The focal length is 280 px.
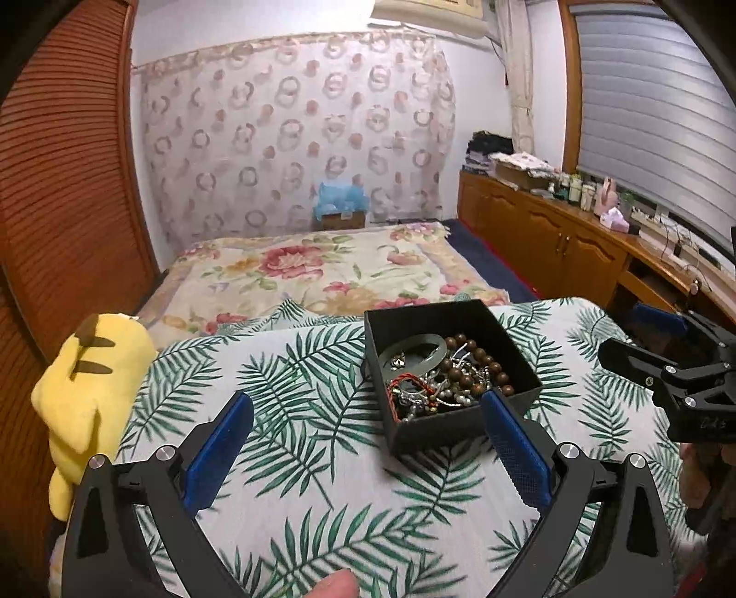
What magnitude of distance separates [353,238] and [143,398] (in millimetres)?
1159

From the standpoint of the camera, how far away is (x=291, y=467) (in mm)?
198

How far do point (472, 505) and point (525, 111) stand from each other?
2.313 meters

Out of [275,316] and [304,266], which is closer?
[275,316]

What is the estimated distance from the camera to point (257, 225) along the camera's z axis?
1.903 meters

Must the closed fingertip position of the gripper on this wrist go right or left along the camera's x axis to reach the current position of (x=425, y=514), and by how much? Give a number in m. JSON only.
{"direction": "right", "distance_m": 0.043}

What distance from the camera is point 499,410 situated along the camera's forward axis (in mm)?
92

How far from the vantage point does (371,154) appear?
1814 millimetres

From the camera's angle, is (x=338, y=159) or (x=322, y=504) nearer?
(x=322, y=504)

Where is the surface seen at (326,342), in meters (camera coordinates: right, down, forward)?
(-0.046, 0.032, 0.314)

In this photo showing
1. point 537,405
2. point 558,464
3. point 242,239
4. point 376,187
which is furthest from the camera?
point 376,187

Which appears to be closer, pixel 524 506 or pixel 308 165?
pixel 524 506

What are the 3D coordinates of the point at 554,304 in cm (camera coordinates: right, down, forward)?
(29.0, -1.3, 37.1)

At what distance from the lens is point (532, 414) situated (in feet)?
0.754

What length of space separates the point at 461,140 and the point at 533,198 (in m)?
0.905

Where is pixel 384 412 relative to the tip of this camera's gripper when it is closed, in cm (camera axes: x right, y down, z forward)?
(1.4, 4.3, 8.0)

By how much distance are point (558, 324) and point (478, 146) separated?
2.018 meters

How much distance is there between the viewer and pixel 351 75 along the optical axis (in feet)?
4.692

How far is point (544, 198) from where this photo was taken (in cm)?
130.3

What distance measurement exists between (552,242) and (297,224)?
170.7 cm

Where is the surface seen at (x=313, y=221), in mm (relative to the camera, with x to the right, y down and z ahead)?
(-397, -680, 2001)

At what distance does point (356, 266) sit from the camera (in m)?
1.085

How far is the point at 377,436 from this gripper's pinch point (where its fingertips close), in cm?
11.7

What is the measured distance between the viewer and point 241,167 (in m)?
1.632

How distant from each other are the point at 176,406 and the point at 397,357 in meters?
0.243

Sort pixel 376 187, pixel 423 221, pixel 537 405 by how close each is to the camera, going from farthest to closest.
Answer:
pixel 423 221 → pixel 376 187 → pixel 537 405

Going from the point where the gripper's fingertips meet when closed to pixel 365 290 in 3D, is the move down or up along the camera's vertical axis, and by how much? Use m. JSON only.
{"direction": "up", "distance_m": 0.109}
